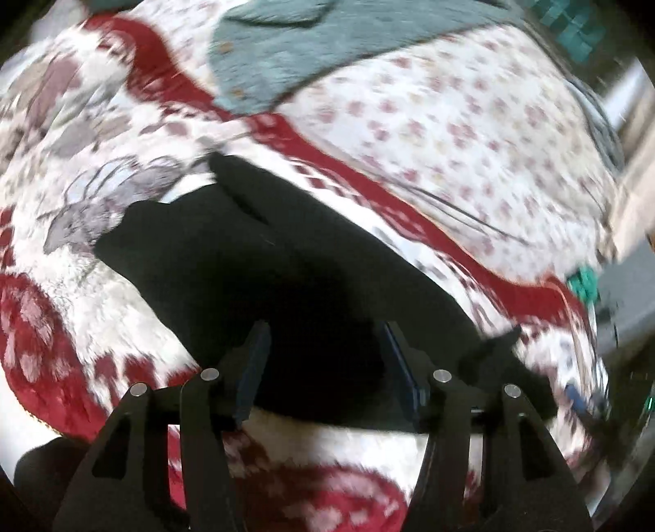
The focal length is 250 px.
Q: At what distance from the camera does the spot at pixel x=477, y=156 appear?
A: About 402mm
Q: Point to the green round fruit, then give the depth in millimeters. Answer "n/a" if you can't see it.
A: n/a
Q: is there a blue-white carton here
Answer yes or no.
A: No
Q: How far into the scene is the spot at pixel x=239, y=311, counting from the camera?
A: About 149mm
Q: Locate the red-and-white floral blanket and estimate the distance from the camera (millimeters). Answer "n/a" if you can't see it.
A: x=405, y=217, 385mm
